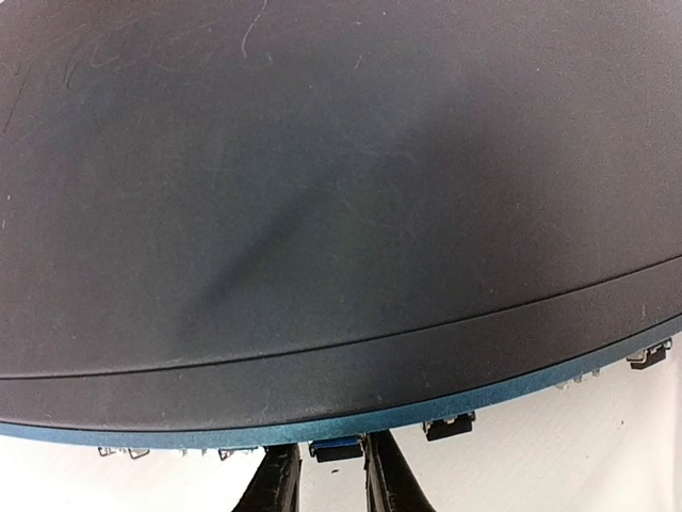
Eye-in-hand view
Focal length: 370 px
How far do the arm's fingertips sit from the small blue plug, in centimetres? Around 1.5 cm.
